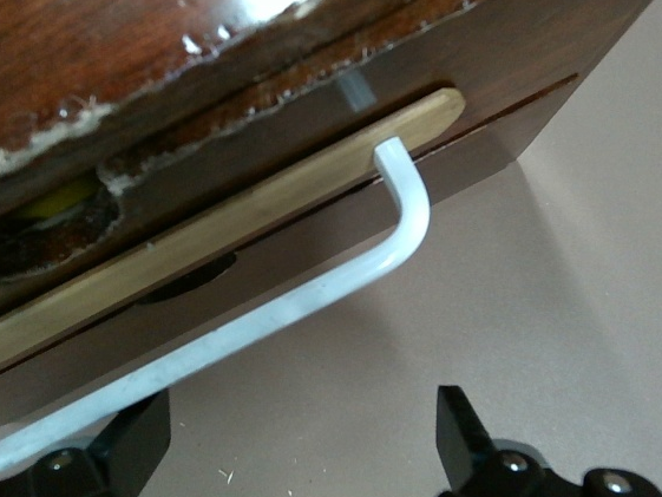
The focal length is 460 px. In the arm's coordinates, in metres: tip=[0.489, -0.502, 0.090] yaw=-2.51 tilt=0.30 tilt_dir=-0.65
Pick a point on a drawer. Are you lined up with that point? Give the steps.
Drawer: at (243, 226)
Going straight down, the gripper lands at: (329, 380)
Gap right in the image ~ -0.008 m
Gap up in the image ~ 0.057 m
Image right, in the arm's axes = (cos(yaw), sin(yaw)) = (cos(-2.51), sin(-2.51)) = (-0.807, -0.590)
Image up, in the arm's axes = (-sin(yaw), cos(yaw)) = (0.590, -0.807)
Move = gap right * image right + gap up * image up = -0.008 * (-0.807, -0.590) + 0.057 * (0.590, -0.807) = (0.040, -0.041) m
Target = tip + move = (0.489, -0.502) + (0.040, -0.041) = (0.529, -0.543) m
Length of the move = sqrt(0.040**2 + (-0.041)**2) = 0.057 m
Lined up (within 0.02 m)? 0.057 >= 0.02, so no
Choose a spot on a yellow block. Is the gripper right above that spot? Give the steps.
Yellow block: at (67, 198)
Going straight down, the gripper lands at: (329, 380)
Gap right in the image ~ -0.027 m
Gap up in the image ~ 0.052 m
Image right, in the arm's axes = (cos(yaw), sin(yaw)) = (cos(-2.51), sin(-2.51)) = (-0.807, -0.590)
Image up, in the arm's axes = (-sin(yaw), cos(yaw)) = (0.590, -0.807)
Move = gap right * image right + gap up * image up = -0.027 * (-0.807, -0.590) + 0.052 * (0.590, -0.807) = (0.052, -0.026) m
Target = tip + move = (0.489, -0.502) + (0.052, -0.026) = (0.541, -0.528) m
Length of the move = sqrt(0.052**2 + (-0.026)**2) = 0.058 m
Lined up (within 0.02 m)? 0.058 >= 0.02, so no
